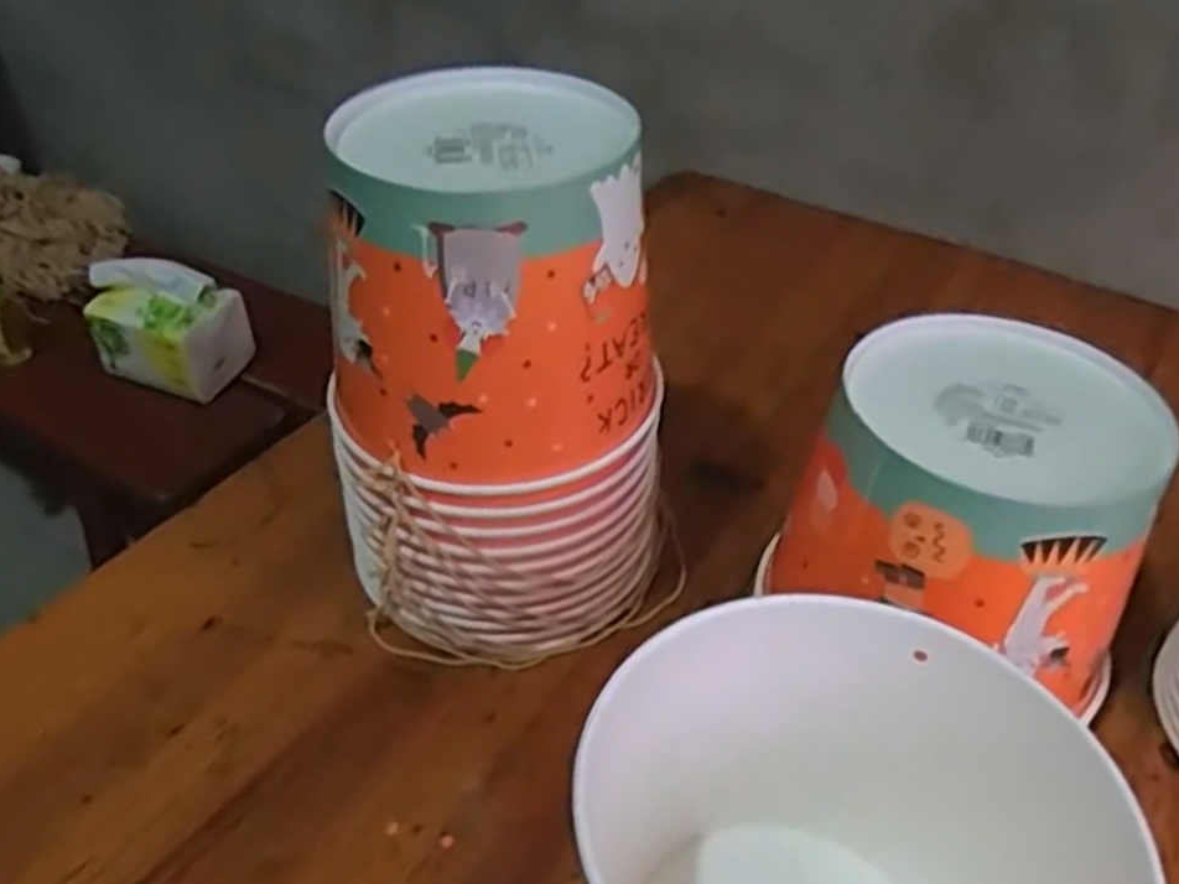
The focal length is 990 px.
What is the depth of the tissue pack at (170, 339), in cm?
100.8
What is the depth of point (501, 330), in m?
0.41
